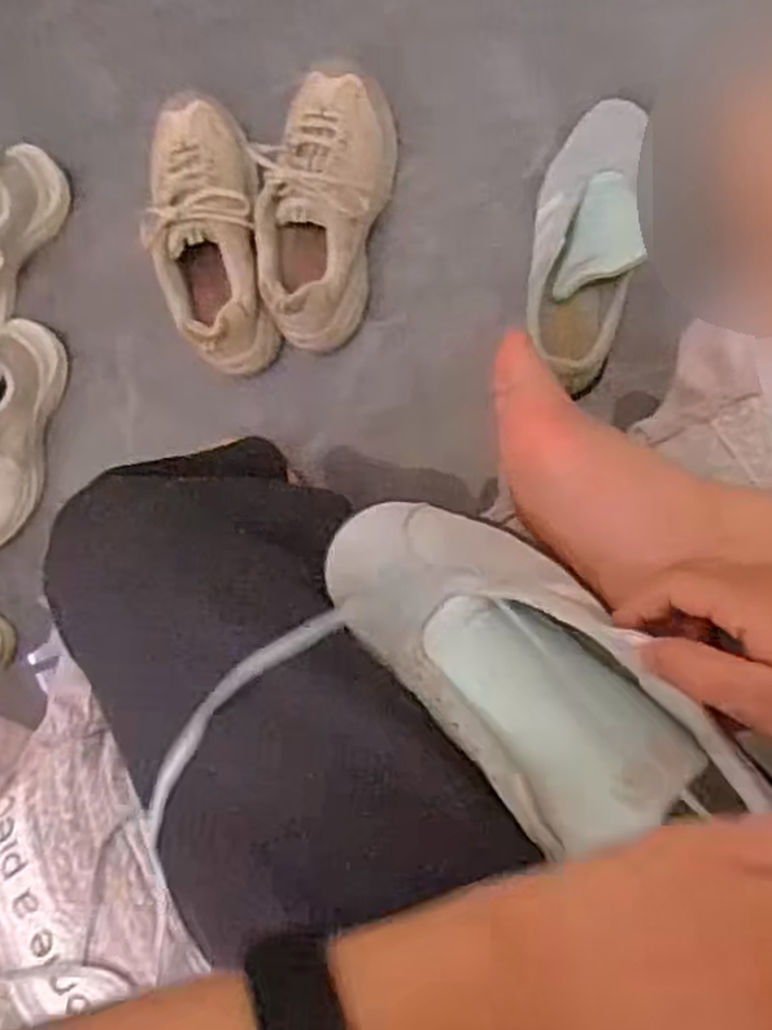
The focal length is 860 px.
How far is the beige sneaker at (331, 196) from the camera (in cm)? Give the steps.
Edge pixels: (354, 67), (294, 347)
Real size across the view ≈ 26.7 cm
Apparent size = √((354 - 294)² + (347 - 67)²) = 286 px
Distance from the camera = focal length · real size / apparent size = 860 · 26.7 / 286 = 80.3 cm
